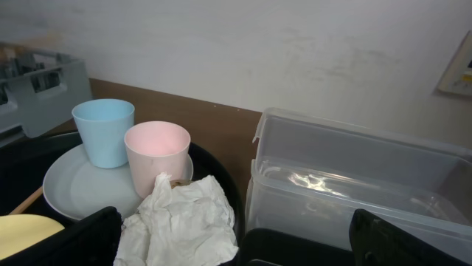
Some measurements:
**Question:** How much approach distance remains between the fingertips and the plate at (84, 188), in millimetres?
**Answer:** The plate at (84, 188) is 183 mm ahead.

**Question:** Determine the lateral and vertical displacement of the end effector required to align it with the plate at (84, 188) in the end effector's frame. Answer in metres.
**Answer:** Move the gripper 0.200 m left and 0.127 m down.

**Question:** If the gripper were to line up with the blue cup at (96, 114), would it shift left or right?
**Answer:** It's left for the blue cup at (96, 114).

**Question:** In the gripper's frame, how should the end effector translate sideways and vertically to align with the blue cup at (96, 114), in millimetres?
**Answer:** You'd move 200 mm left and 47 mm down.

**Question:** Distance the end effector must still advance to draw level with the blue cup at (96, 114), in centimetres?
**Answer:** Around 24.9 cm to go.

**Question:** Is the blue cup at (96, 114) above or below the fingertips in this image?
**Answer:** In the image, the blue cup at (96, 114) is above the fingertips.

